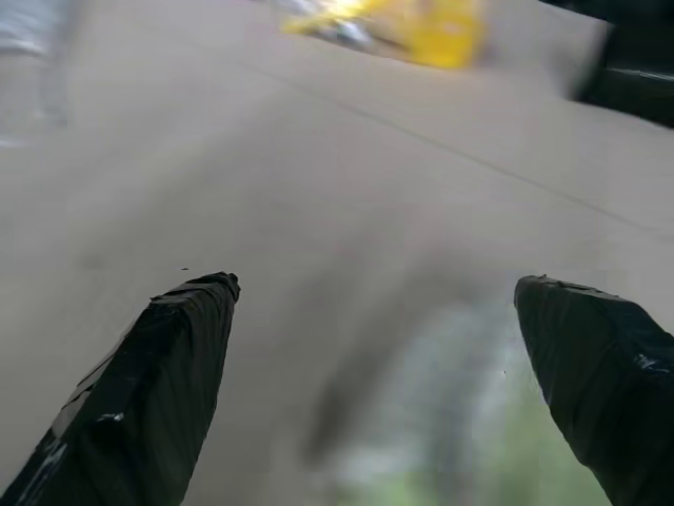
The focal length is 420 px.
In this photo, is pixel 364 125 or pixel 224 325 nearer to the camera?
pixel 224 325

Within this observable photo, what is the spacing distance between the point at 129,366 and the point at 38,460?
15mm

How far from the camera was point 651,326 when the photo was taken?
0.07m

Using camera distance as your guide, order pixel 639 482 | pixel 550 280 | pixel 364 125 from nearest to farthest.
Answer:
1. pixel 639 482
2. pixel 550 280
3. pixel 364 125

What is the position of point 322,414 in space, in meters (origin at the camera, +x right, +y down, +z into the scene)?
(-0.003, 0.057, 0.147)

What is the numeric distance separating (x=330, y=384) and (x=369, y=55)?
0.33 m

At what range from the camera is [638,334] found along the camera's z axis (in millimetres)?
67

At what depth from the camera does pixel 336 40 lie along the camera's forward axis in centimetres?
38.8

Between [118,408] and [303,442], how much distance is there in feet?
0.31

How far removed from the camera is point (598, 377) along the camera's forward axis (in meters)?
0.07

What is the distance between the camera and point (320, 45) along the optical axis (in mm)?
381

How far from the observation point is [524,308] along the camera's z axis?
0.327ft

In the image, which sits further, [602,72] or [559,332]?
[602,72]

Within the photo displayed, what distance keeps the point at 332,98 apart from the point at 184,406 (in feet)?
0.96

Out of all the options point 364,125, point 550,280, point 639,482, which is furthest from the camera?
point 364,125

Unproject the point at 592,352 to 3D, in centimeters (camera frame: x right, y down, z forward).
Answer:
(4.6, 1.8, 7.3)

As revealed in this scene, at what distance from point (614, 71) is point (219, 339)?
0.42m

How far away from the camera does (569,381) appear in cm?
7.9

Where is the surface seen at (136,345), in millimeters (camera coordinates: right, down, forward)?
(-31, 14, 65)

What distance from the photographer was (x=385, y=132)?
301 millimetres

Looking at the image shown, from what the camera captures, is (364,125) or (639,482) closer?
(639,482)

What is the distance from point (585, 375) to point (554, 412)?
1.5cm

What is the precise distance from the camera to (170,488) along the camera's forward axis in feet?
0.22
